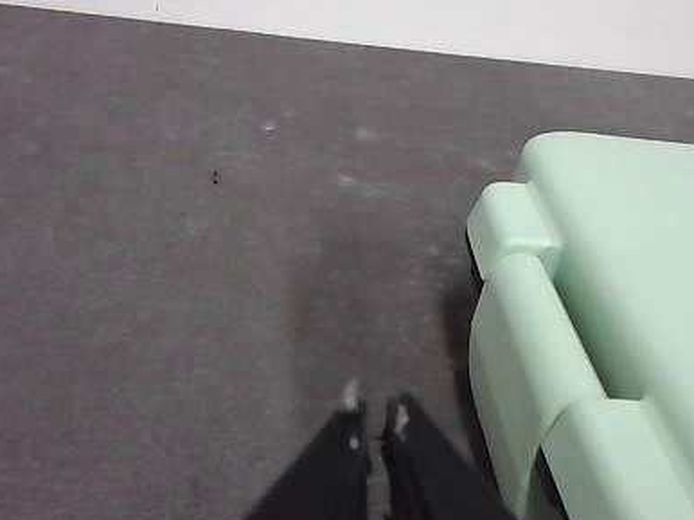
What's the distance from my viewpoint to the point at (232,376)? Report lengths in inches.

About 12.8 inches from the camera.

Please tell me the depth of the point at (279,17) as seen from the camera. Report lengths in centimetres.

Looks like 69.1 centimetres.

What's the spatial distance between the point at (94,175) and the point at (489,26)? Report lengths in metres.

I get 0.403 metres.

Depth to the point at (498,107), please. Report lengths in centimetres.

Estimated at 61.6 centimetres.

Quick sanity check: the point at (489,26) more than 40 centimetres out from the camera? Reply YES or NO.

YES

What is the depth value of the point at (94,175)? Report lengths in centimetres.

It's about 44.6 centimetres away.

